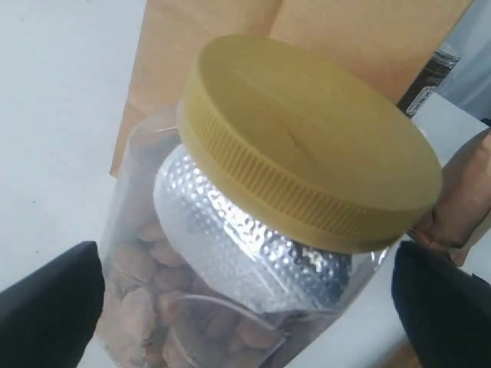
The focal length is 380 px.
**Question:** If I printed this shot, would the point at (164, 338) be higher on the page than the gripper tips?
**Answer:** no

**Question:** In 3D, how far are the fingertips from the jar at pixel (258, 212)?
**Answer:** about 27 millimetres

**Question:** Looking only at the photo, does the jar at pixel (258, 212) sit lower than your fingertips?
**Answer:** no

